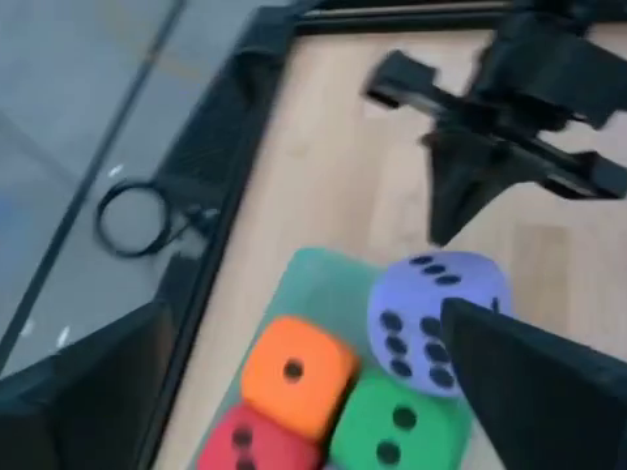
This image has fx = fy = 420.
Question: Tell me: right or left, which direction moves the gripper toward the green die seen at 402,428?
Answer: Right.

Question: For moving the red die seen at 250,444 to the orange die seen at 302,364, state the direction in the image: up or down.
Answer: Up.

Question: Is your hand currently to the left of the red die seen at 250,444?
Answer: No.

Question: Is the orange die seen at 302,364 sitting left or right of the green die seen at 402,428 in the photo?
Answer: Left.

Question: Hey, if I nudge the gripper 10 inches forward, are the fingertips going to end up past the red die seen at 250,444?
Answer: Yes.

